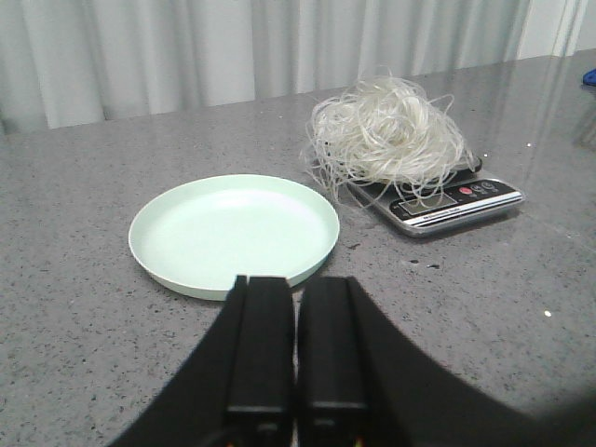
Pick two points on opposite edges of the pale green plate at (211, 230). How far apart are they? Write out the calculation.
Physical size ≈ 18.1 cm
Opposite edges: (133, 255), (336, 214)
Size in the image = √((336 - 133)² + (255 - 214)²) = 207 px
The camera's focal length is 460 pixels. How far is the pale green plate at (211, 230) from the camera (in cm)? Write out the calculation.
Distance from the camera = focal length × physical size / size in the image = 460 × 18.1 / 207 = 40.2 cm
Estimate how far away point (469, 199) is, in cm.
44.6
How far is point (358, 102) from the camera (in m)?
0.47
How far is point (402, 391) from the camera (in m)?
0.07
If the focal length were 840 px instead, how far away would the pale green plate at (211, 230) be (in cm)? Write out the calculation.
Distance from the camera = focal length × physical size / size in the image = 840 × 18.1 / 207 = 73.4 cm
